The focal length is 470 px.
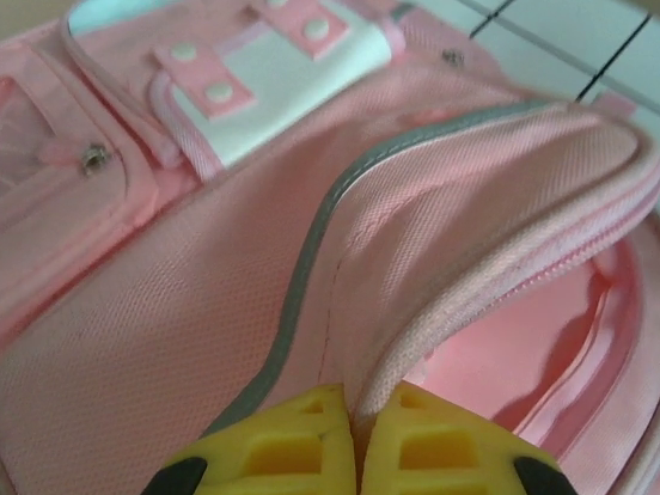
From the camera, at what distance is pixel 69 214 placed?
17.8 centimetres

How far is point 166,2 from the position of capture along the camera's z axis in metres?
0.263

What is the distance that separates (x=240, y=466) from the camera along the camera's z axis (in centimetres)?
6.4

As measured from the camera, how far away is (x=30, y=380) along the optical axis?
15.4cm

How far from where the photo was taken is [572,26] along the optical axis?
1.262 feet

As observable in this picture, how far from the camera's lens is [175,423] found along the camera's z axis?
14.0cm

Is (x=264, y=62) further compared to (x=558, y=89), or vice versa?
(x=558, y=89)

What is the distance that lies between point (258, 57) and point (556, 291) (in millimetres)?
172

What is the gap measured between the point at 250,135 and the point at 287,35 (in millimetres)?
66

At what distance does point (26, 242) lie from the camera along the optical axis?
0.566ft

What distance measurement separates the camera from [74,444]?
0.144m

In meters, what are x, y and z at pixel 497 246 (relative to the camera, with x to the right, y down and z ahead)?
(0.030, 0.000, 0.084)

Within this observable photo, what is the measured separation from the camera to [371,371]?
7.7 cm

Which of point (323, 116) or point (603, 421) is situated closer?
point (603, 421)

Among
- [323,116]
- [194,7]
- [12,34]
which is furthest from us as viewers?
[12,34]

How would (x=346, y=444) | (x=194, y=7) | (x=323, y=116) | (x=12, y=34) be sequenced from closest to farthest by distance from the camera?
1. (x=346, y=444)
2. (x=323, y=116)
3. (x=194, y=7)
4. (x=12, y=34)

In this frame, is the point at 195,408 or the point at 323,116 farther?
the point at 323,116

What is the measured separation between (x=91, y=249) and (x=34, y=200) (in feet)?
0.111

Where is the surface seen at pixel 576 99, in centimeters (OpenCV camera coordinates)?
(18.8, -11.3, 35.0)

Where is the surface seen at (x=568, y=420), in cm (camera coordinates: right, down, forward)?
(8.2, 6.0, 16.1)

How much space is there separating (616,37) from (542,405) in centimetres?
35.5

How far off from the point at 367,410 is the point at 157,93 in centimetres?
19.0

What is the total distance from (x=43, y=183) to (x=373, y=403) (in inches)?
6.85
